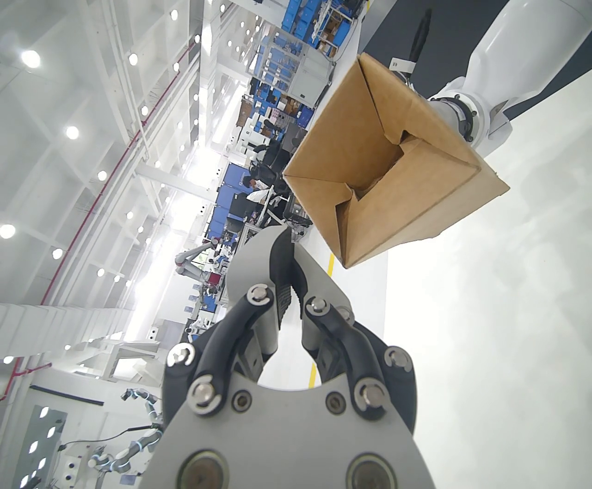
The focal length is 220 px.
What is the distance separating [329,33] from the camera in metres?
5.348

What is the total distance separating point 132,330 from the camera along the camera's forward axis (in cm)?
657.4

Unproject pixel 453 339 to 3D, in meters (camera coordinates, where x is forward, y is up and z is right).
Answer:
(0.429, -0.184, 0.332)

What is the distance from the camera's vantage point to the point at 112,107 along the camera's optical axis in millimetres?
5097

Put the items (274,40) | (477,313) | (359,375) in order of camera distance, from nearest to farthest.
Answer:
(359,375) → (477,313) → (274,40)

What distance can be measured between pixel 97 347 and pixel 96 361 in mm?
377

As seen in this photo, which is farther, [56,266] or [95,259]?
[95,259]

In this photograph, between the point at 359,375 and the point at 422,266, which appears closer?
the point at 359,375

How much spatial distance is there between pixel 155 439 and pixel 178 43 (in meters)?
9.464

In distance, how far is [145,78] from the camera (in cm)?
602.1

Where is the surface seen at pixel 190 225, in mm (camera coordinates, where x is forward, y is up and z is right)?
(7887, 782, -3527)

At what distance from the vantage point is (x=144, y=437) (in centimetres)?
263.0

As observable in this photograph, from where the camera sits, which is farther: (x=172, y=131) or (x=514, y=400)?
(x=172, y=131)

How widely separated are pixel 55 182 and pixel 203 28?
6.015m

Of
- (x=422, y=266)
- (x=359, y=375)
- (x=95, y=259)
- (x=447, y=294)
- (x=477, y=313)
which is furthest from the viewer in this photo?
(x=95, y=259)

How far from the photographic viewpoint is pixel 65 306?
543.9 cm

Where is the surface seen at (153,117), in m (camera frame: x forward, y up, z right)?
(6.420, 3.902, -4.090)

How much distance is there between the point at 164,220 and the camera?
767.9 cm

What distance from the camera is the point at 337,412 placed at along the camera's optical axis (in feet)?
0.199

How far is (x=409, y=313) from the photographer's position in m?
0.549

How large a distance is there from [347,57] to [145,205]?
23.714 ft

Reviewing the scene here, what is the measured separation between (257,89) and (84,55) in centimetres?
390.1

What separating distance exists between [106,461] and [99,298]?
5409 millimetres
